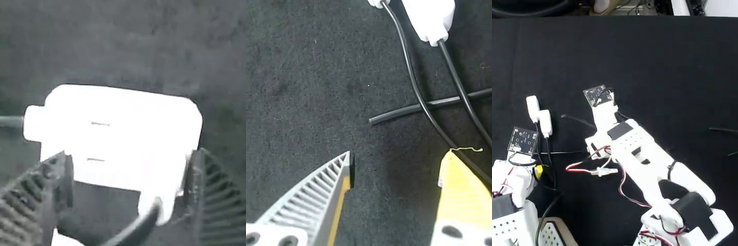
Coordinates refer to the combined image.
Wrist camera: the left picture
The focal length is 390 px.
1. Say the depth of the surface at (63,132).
Roughly 12.8 centimeters from the viewpoint.
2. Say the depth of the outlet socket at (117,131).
Roughly 12.5 centimeters from the viewpoint.
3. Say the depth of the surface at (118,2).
Roughly 13.0 centimeters from the viewpoint.
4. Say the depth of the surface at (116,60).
Roughly 13.4 centimeters from the viewpoint.
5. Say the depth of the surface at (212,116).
Roughly 13.8 centimeters from the viewpoint.
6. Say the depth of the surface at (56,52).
Roughly 13.5 centimeters from the viewpoint.
